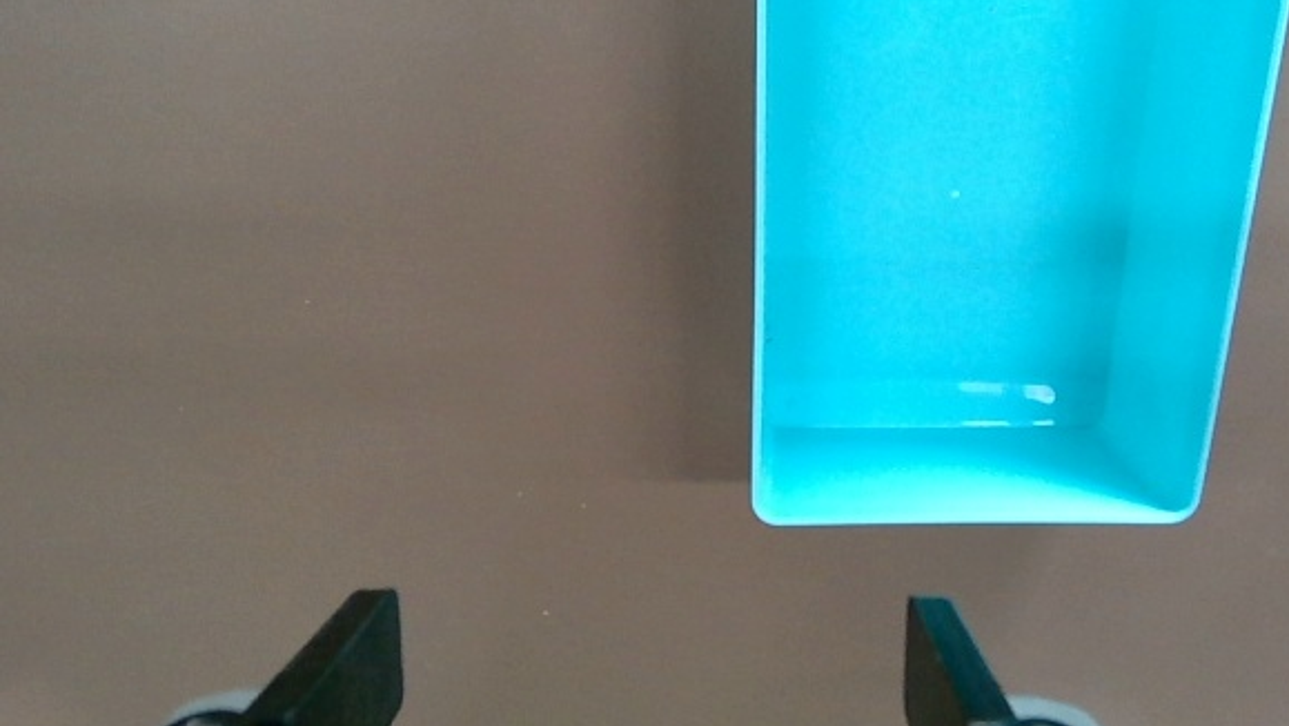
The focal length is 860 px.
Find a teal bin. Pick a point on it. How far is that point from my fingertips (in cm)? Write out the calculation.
Where the fingertips would meet: pixel (661, 615), depth ≈ 16.4 cm
Teal bin: pixel (1016, 65), depth ≈ 49.5 cm
Forward = object depth - fingertip depth = 49.5 - 16.4 = 33.1 cm
Right of the fingertips ≈ 18.3 cm
Down from the fingertips ≈ -19.6 cm
Straight-line distance = sqrt(forward^2 + right^2 + down^2) = sqrt(33.1^2 + 18.3^2 + (-19.6)^2) = 42.6 cm
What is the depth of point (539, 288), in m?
0.53
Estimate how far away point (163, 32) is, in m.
0.49
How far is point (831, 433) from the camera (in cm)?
55.3
